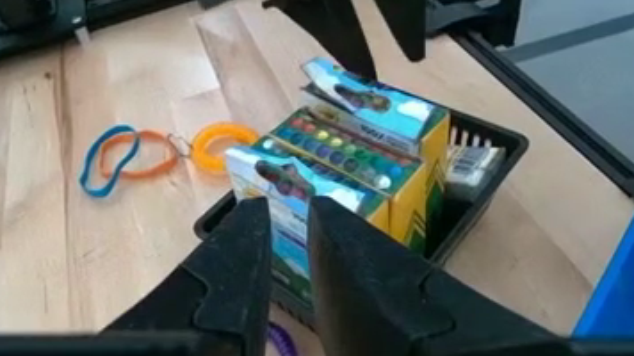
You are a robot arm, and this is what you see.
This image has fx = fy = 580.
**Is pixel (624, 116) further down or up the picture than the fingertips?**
Up.

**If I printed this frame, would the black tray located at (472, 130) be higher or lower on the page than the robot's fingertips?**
Higher.

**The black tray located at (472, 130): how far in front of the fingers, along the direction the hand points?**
Approx. 21.3 cm.

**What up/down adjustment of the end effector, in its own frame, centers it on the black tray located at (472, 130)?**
5.9 cm down.

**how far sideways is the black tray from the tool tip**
12.3 cm right.

